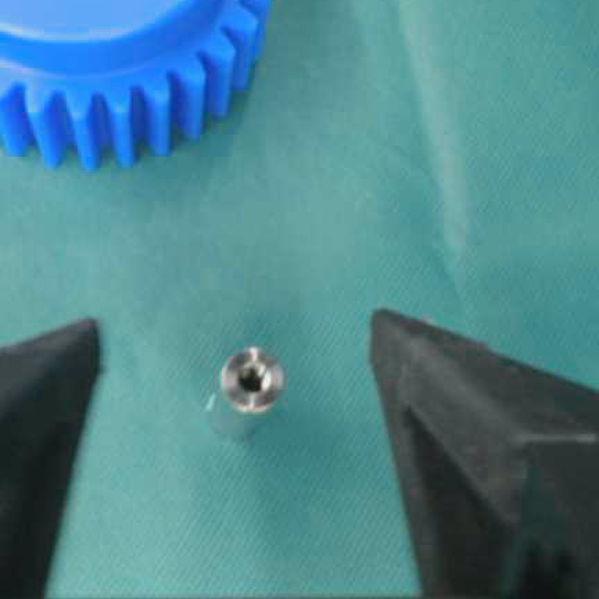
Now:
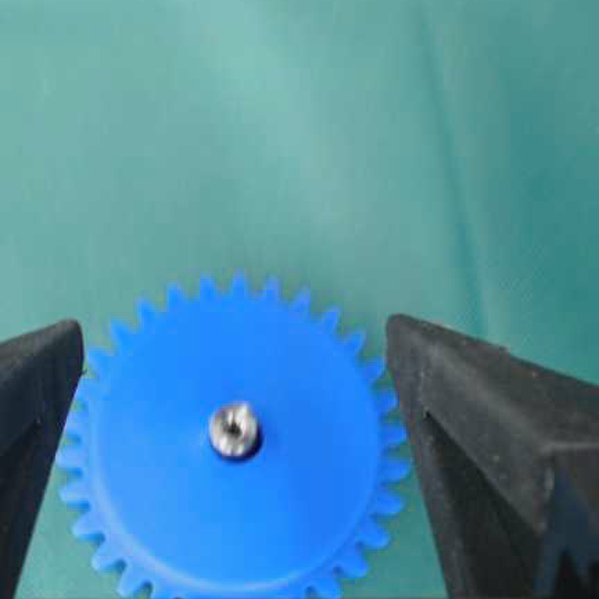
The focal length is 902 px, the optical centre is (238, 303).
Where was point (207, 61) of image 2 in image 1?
out of view
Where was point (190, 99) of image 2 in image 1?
out of view
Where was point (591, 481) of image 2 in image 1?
on the gripper
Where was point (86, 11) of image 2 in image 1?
out of view
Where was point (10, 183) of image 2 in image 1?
out of view
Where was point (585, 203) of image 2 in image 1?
out of view
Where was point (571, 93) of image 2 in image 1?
out of view
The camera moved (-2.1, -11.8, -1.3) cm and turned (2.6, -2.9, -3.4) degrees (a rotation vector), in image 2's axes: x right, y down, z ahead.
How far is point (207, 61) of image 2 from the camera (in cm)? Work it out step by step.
Same point in image 1: out of view, so can't triangulate
Depth ≈ 29.1 cm
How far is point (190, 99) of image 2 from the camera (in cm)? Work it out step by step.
Same point in image 1: out of view, so can't triangulate
Depth ≈ 28.8 cm
